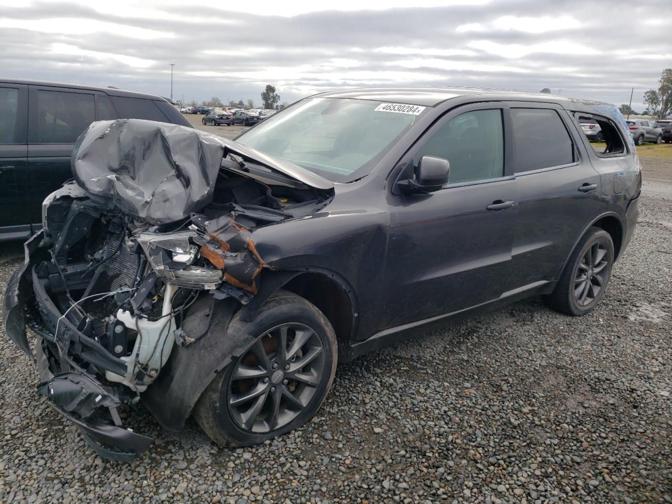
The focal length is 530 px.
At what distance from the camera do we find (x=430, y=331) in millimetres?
3512

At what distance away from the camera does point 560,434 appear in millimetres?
2996

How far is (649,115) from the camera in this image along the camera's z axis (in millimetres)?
72250

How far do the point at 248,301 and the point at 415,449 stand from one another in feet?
3.94

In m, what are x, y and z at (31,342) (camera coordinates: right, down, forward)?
(-2.16, 0.64, 3.72)

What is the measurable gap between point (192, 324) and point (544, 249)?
282 centimetres

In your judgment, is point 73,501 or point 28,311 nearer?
point 73,501

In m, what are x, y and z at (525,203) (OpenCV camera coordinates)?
(1.36, -0.34, 3.77)

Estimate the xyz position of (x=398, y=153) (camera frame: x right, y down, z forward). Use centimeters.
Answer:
(37, -59, 313)

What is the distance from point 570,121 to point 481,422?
2.71 m

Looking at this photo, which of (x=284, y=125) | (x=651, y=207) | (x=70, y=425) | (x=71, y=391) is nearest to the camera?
(x=71, y=391)

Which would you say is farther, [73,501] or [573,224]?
[573,224]

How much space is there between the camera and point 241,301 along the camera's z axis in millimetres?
2459

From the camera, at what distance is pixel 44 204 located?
3.16 metres

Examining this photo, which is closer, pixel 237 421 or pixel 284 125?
pixel 237 421

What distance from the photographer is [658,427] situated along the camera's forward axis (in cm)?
312

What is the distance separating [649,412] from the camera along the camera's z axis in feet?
10.8

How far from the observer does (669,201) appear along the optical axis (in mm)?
11000

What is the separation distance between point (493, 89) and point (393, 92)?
0.96 m

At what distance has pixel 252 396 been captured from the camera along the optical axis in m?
2.64

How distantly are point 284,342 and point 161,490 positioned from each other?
2.87 ft

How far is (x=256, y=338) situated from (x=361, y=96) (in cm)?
216

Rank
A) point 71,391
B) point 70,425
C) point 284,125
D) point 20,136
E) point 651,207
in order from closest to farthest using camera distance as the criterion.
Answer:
point 71,391 < point 70,425 < point 284,125 < point 20,136 < point 651,207
